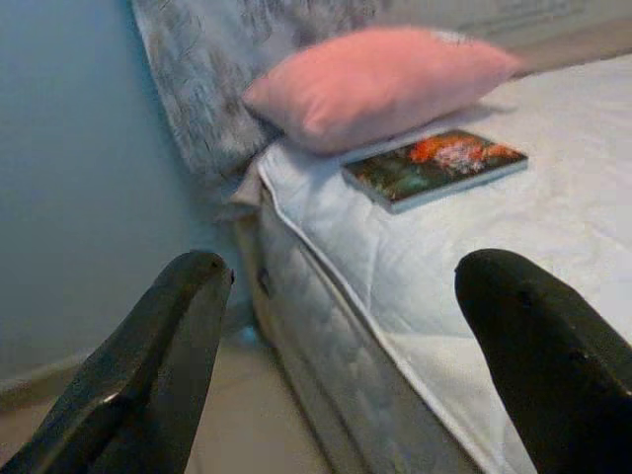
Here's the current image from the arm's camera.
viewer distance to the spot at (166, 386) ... 6 cm
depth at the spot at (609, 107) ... 63 cm
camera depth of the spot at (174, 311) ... 7 cm
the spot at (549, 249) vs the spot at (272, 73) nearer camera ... the spot at (549, 249)
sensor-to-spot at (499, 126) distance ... 61 cm
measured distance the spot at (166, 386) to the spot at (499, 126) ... 65 cm
